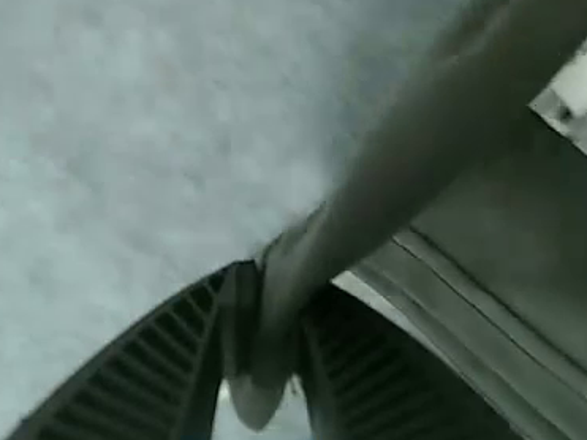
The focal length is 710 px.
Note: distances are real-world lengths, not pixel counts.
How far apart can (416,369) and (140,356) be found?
0.131 feet

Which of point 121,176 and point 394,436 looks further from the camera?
point 121,176

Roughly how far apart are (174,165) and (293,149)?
0.163 ft

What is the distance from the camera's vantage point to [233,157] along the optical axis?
0.256m

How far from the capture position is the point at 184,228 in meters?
0.266

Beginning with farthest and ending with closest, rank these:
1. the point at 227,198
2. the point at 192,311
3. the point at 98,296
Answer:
the point at 98,296, the point at 227,198, the point at 192,311

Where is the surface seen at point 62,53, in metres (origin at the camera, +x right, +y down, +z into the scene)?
(-0.095, -0.068, 0.291)

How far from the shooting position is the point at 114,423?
9.3 cm

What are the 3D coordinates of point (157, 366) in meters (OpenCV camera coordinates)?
(-0.019, 0.021, 0.104)

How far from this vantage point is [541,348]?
194 mm

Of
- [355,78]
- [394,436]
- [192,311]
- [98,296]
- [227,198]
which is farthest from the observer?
[98,296]

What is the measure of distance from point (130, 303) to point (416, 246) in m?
0.125

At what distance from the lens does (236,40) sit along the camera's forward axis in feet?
0.830

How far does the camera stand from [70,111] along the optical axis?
289 mm

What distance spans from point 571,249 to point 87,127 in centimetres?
18.9

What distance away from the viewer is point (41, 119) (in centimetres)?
29.6

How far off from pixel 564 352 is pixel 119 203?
0.169m

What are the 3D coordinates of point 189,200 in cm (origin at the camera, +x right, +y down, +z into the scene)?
(-3.9, -0.7, 26.5)

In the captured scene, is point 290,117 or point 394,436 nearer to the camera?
point 394,436

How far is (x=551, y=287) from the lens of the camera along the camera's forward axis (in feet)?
0.625

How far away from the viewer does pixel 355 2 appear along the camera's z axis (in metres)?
0.232

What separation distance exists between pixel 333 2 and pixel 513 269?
10.6 cm

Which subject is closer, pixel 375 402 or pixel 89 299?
pixel 375 402
